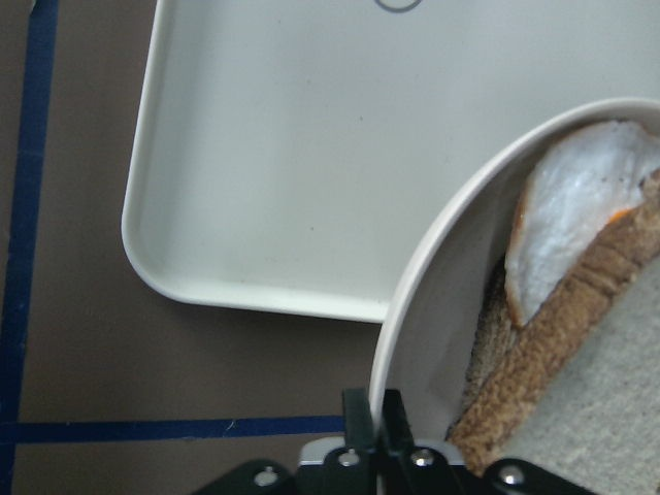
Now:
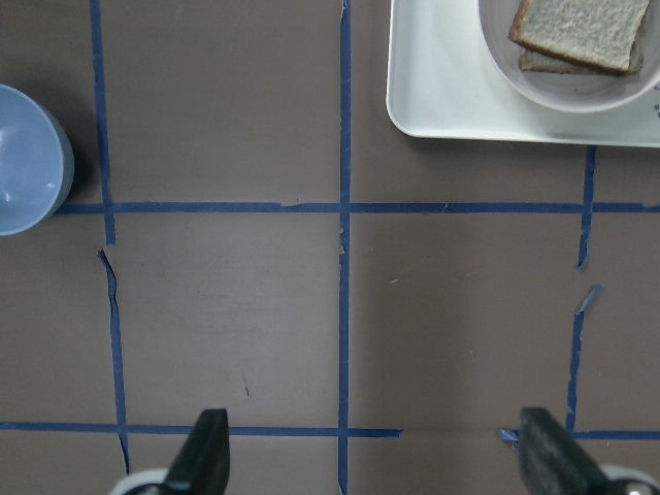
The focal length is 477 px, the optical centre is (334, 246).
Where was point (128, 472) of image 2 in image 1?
out of view
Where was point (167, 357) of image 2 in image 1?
out of view
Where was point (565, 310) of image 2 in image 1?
out of view
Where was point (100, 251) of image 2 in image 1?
out of view
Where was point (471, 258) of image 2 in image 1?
out of view
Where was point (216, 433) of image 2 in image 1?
on the gripper
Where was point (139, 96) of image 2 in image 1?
out of view
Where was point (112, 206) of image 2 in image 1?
out of view
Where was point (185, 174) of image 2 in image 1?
out of view
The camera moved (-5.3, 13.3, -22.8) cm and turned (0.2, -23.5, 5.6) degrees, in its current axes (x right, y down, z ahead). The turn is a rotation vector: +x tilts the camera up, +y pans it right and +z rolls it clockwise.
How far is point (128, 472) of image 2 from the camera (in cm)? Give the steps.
In image 1: out of view, so can't triangulate
Depth: about 52.7 cm
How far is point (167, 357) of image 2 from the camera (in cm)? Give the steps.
In image 1: out of view, so can't triangulate
Depth: about 50.6 cm
